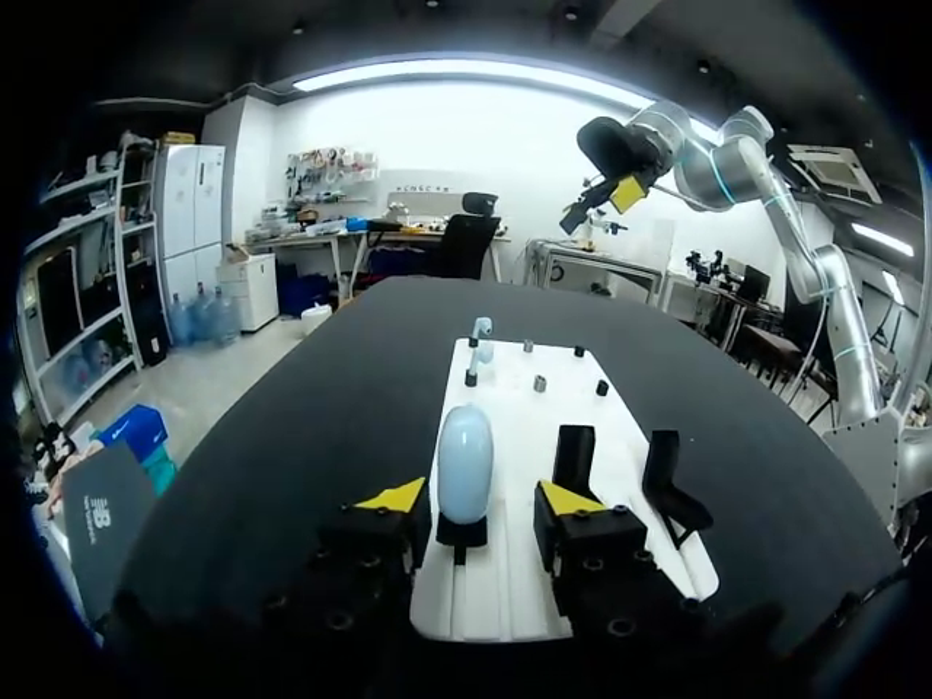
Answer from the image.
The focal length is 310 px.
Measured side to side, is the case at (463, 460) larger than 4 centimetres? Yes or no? no
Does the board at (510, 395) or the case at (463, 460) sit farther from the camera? board
